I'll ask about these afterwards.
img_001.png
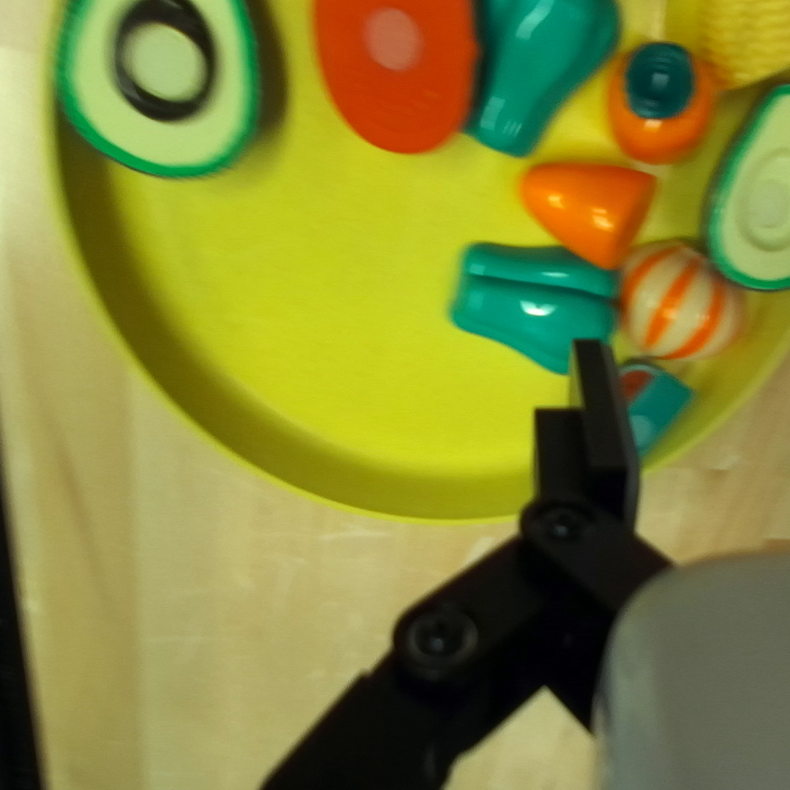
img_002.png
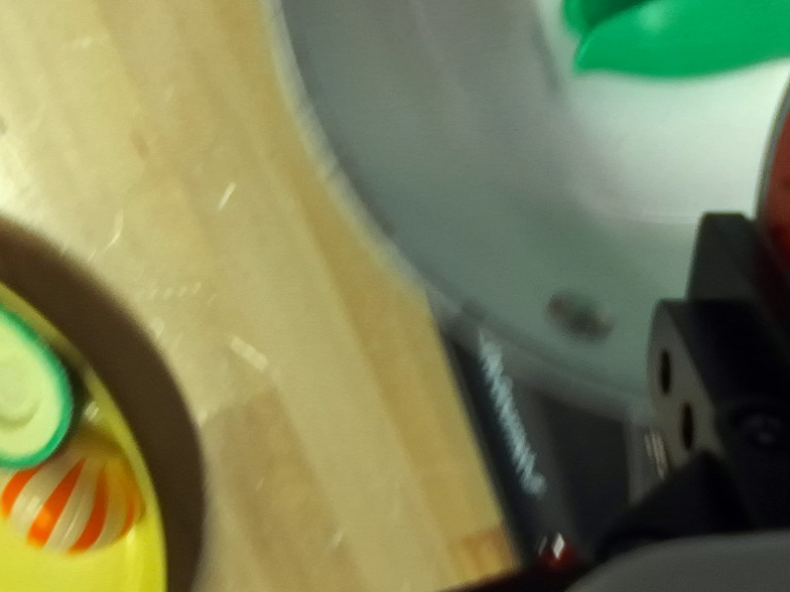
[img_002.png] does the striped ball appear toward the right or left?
left
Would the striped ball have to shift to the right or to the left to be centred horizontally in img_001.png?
left
